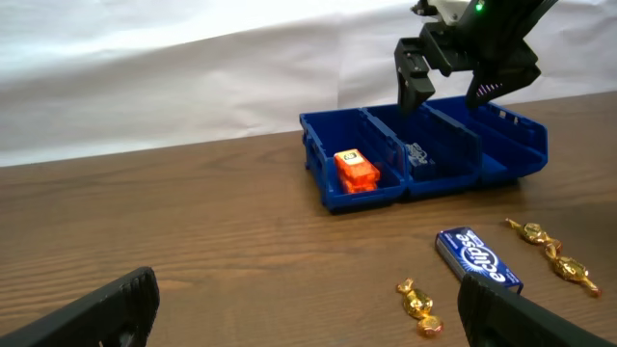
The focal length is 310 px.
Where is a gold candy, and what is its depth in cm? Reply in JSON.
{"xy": [416, 303], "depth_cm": 27.0}
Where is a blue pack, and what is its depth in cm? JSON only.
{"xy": [468, 255], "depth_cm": 29.6}
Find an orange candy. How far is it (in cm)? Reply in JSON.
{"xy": [359, 173], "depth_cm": 39.5}
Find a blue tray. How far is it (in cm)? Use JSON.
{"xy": [492, 152], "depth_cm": 48.1}
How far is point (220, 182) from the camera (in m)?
0.477
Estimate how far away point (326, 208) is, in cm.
40.8
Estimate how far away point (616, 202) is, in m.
0.388
